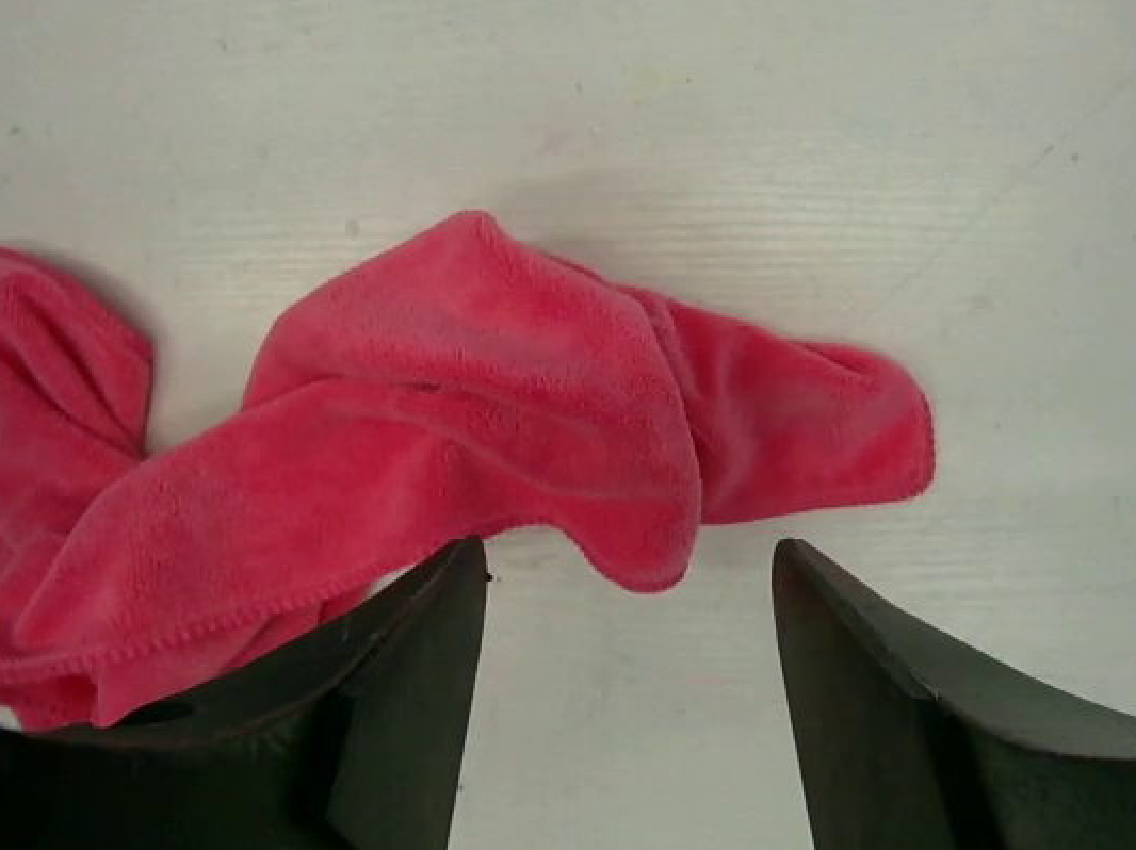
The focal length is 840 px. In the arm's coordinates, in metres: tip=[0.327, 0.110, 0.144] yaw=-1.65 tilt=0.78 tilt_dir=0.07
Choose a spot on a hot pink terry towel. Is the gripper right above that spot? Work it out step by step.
Hot pink terry towel: at (469, 386)
Going straight down, the gripper lands at: (671, 498)
Offset right in the picture: about -0.049 m
Offset up in the picture: about 0.029 m
Picture right, in the arm's axes = (cos(yaw), sin(yaw)) = (cos(-1.65), sin(-1.65)) = (-0.079, -0.997)
Picture up, in the arm's axes = (-sin(yaw), cos(yaw)) = (0.997, -0.079)
Move = offset right * picture right + offset up * picture up = -0.049 * (-0.079, -0.997) + 0.029 * (0.997, -0.079) = (0.033, 0.047) m
Target = tip + move = (0.327, 0.110) + (0.033, 0.047) = (0.360, 0.157) m
Length of the move = sqrt(0.033^2 + 0.047^2) = 0.057 m
Lined up (within 0.02 m)? 0.057 >= 0.02, so no
